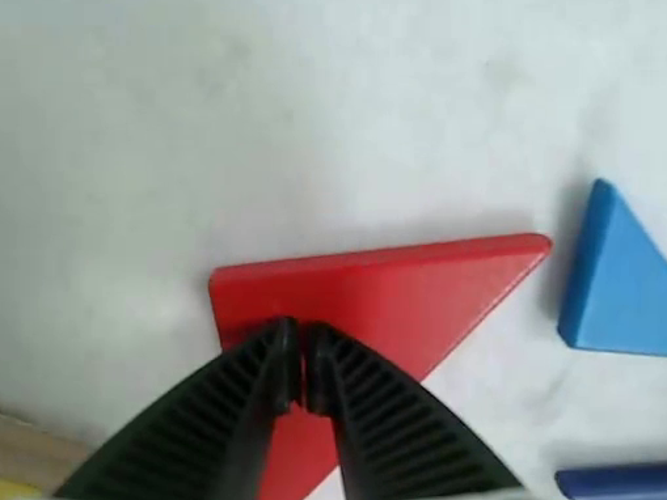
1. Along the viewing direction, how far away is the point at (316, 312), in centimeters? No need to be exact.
13cm
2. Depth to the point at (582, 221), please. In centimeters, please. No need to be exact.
13cm
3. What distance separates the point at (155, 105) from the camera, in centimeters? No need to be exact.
12cm
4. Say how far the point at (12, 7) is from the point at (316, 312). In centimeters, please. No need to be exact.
8cm
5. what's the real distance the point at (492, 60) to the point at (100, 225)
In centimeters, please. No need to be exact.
9cm
